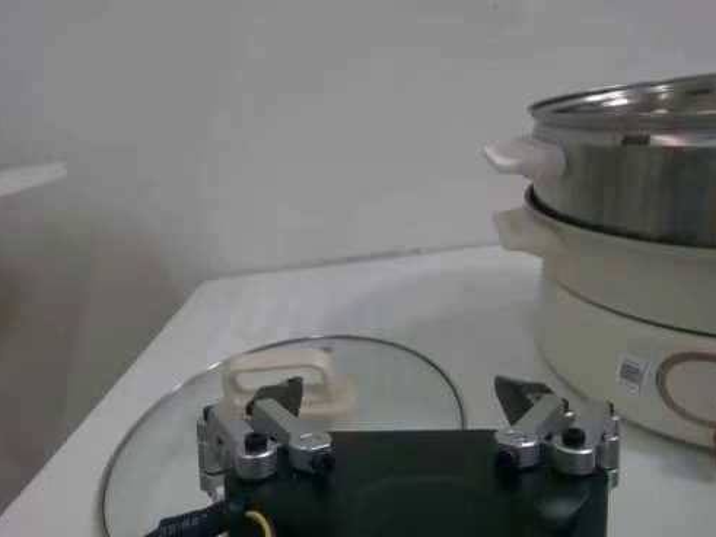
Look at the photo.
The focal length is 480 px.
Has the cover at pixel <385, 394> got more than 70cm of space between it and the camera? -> no
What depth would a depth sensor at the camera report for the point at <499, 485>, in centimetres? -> 14.0
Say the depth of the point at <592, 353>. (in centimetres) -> 33.7
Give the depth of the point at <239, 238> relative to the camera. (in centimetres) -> 74.7
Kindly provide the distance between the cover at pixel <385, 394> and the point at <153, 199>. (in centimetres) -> 50.4
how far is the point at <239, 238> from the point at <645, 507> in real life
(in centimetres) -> 61.6
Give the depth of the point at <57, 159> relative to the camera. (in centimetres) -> 71.9
